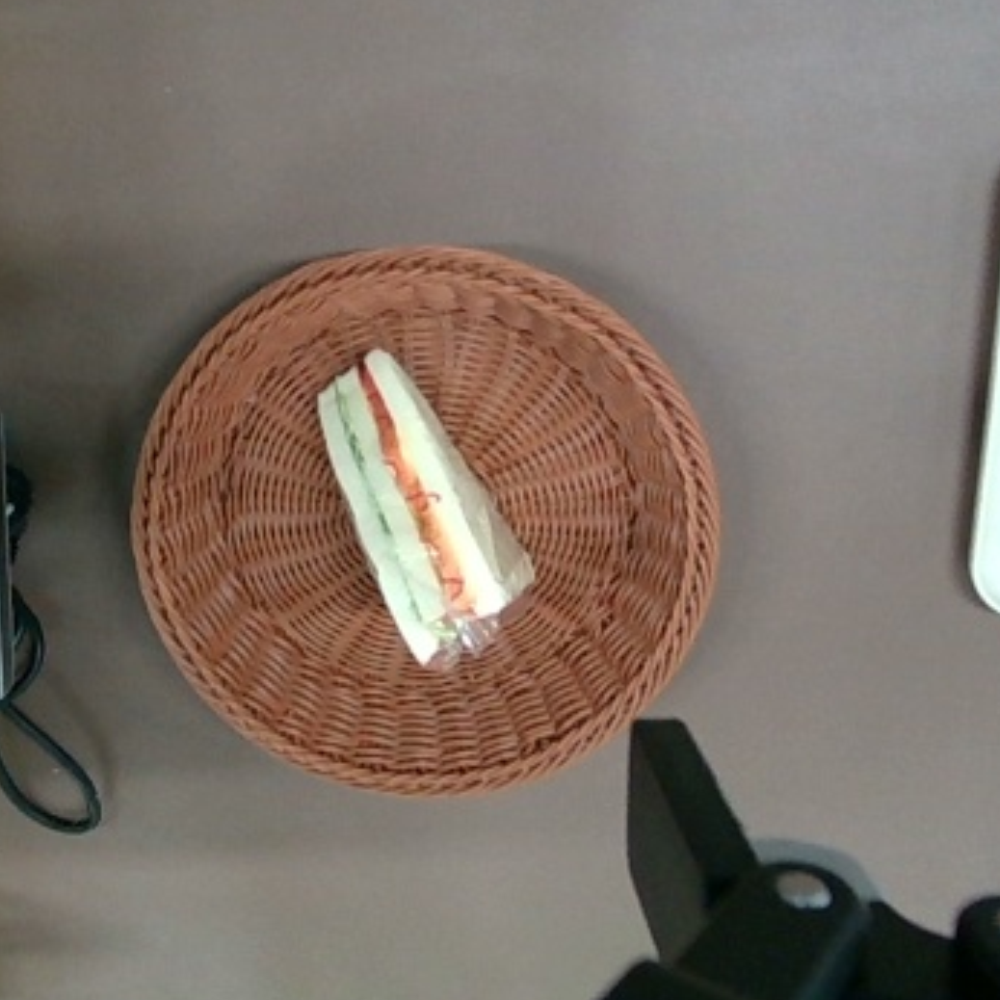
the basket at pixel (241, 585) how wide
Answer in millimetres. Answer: Something like 291 mm.
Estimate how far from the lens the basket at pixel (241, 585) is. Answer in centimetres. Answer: Roughly 60.8 cm.
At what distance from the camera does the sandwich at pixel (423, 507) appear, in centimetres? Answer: It's roughly 51.4 cm from the lens.
